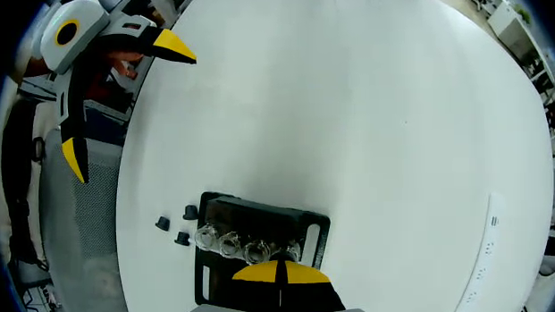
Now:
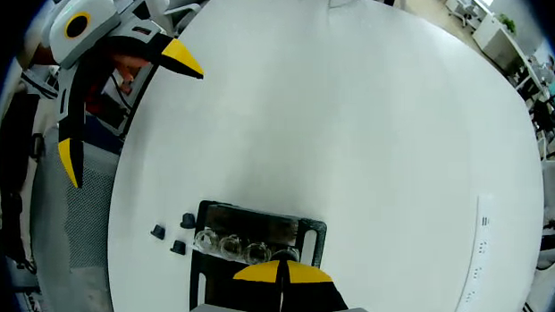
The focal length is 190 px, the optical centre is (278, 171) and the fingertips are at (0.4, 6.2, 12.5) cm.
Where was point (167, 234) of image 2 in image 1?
[171, 225]
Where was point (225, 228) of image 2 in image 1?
[226, 224]
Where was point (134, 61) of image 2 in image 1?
[128, 55]
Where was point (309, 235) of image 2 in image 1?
[312, 229]
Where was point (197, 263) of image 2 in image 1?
[201, 256]
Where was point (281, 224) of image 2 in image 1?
[281, 221]
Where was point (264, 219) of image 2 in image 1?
[265, 215]
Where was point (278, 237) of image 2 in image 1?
[279, 232]
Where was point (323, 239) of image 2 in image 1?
[326, 233]
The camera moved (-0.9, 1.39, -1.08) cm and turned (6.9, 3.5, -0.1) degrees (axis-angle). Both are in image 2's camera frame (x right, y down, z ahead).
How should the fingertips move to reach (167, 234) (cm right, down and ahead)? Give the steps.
In image 1: (171, 225)
Lens distortion: large, but it has little effect on this depth
With the camera's turn undone = (171, 225) rotated by (-6.9, -3.5, 0.1) degrees = (150, 253)
Parallax in y = 253 - 234 = 19 px
Pixels from centre = 253 - 171 = 82 px
Depth = (focal length * move down - pixels from centre * move ahead) / parallax = (190 * 1.39 - 82 * (-1.08)) / 19 = (264.1 - (-88.56)) / 19 = 352.66 / 19 = 18.6 cm
Right of the camera: about -13.0 cm
Down from the camera: about 7.4 cm
Offset = (right, down, depth) - fingertips = (-13.0, 7.4, 18.6) - (0.4, 6.2, 12.5) = (-13.4, 1.2, 6.1) cm
Between the fingers? no
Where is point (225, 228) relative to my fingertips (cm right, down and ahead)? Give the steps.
In image 1: (226, 224)
Lens distortion: small
With the camera's turn undone = (226, 224) rotated by (-6.9, -3.5, 0.1) degrees = (211, 251)
Parallax in y = 251 - 228 = 23 px
Pixels from centre = 251 - 171 = 80 px
Depth = (focal length * move down - pixels from centre * move ahead) / parallax = (190 * 1.39 - 80 * (-1.08)) / 23 = (264.1 - (-86.4)) / 23 = 350.5 / 23 = 15.2 cm
Right of the camera: about -4.5 cm
Down from the camera: about 4.9 cm
Offset = (right, down, depth) - fingertips = (-4.5, 4.9, 15.2) - (0.4, 6.2, 12.5) = (-4.9, -1.3, 2.7) cm
Between the fingers? no
